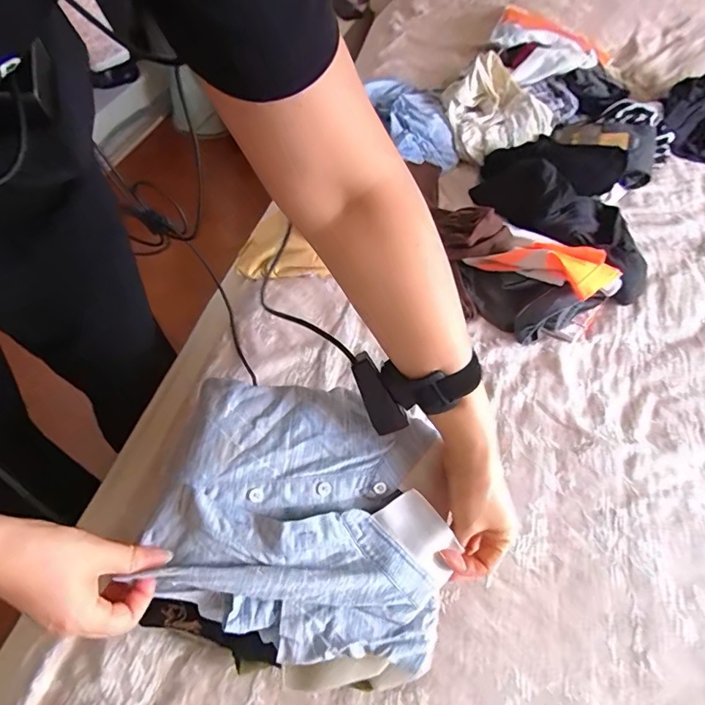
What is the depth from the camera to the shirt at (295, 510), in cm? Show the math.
Edge pixels: (139, 540), (453, 540)
Real span parallel to the image plane ≈ 27.0 cm
Span in the image = 453 - 139 = 314 px
Focal length ≈ 450 px
Depth = focal length · real span / span in the image = 450 · 27.0 / 314 = 38.7 cm
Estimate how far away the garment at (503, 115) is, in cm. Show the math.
Edge pixels: (475, 57), (549, 135)
Real span parallel to the image plane ≈ 20.3 cm
Span in the image = √((549 - 475)² + (135 - 57)²) = 108 px
Depth = focal length · real span / span in the image = 450 · 20.3 / 108 = 84.6 cm
